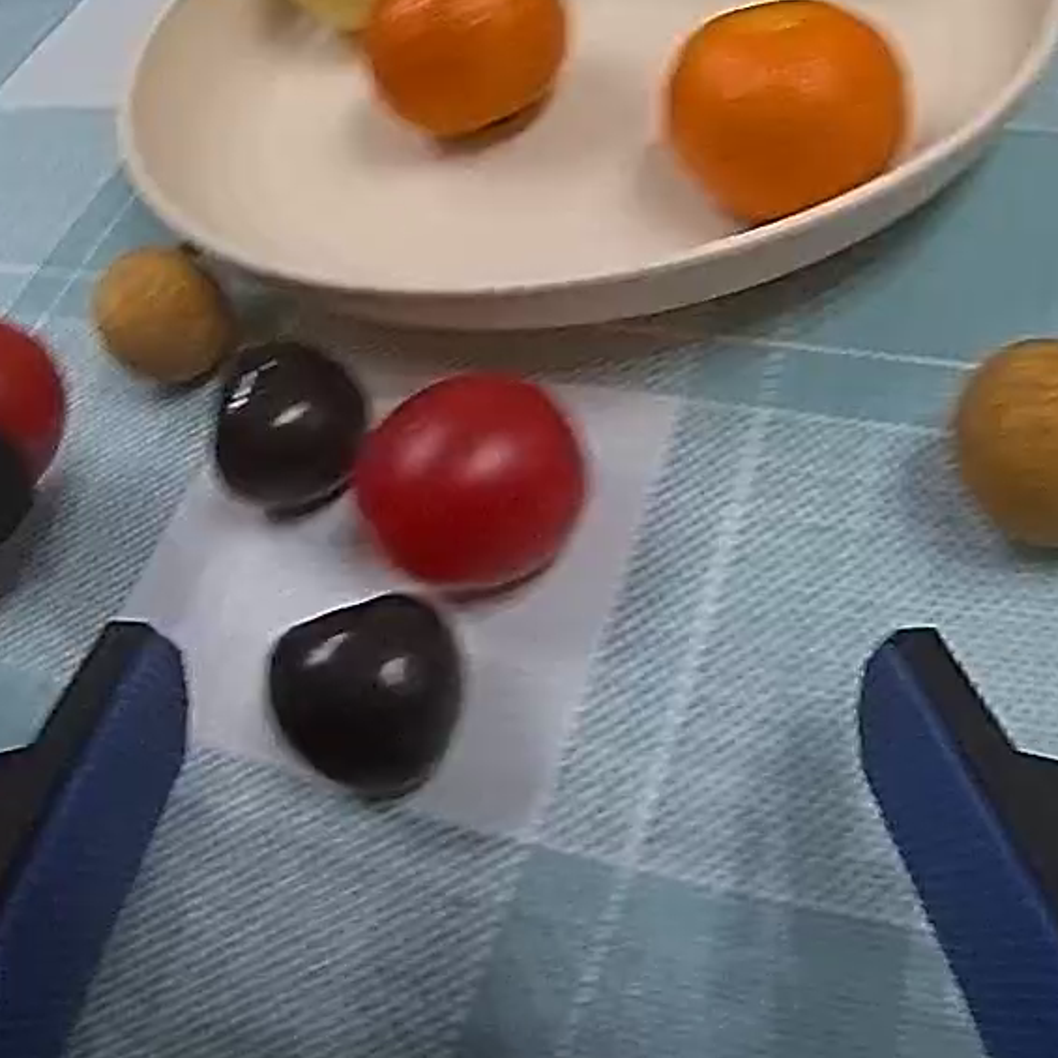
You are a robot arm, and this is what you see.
Prompt: If the camera image is displayed rotated a half-turn, which side, right or left, would the red fruit at [469, 482] be on relative to the small brown fruit at [1051, 422]?
Response: Right

Prompt: If this picture were rotated 90 degrees counterclockwise, which of the orange at [793, 100] or the small brown fruit at [1051, 422] would be further left?
Response: The orange

